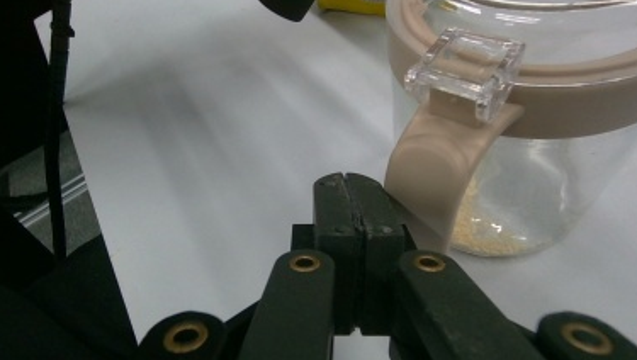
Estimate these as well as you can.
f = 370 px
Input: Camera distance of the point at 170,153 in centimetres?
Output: 22.7 cm or so.
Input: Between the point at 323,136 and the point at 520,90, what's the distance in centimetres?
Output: Roughly 12.4 cm in a straight line.
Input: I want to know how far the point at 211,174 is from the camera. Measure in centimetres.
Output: That's 21.1 cm.
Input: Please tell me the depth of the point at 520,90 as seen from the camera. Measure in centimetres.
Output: 9.4 cm or so.
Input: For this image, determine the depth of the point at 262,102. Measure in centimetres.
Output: It's roughly 23.4 cm from the lens.
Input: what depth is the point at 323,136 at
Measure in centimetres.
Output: 20.8 cm, roughly.
